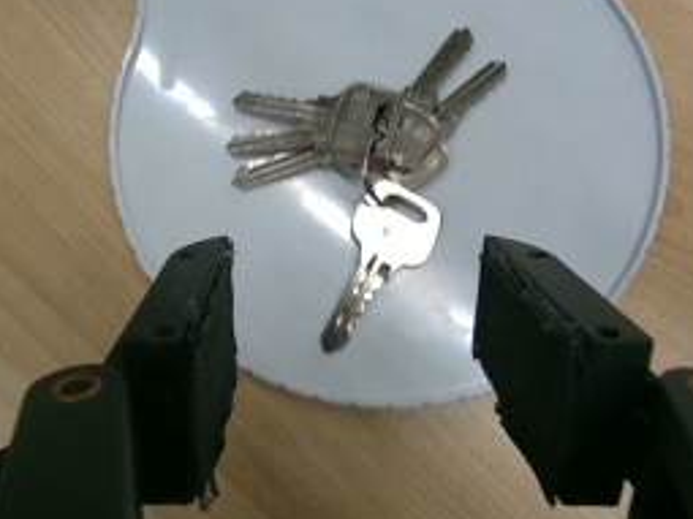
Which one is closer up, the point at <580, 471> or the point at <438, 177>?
The point at <580, 471>

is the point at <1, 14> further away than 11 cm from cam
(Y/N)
Y

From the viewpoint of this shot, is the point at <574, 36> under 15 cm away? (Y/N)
N

